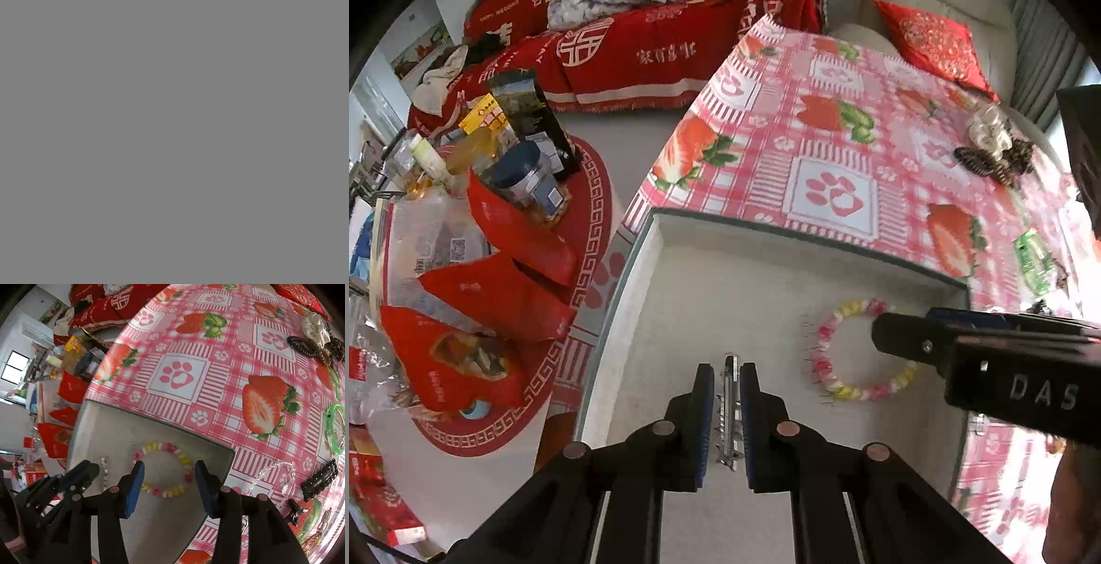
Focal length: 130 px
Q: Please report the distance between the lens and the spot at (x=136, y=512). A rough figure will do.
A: 15 cm.
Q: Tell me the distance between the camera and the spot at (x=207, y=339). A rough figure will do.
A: 16 cm.
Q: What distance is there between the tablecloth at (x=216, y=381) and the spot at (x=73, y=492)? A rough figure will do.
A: 20 cm.
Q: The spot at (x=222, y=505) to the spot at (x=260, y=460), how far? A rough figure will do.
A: 8 cm.
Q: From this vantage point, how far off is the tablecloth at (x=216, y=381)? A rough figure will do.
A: 15 cm.
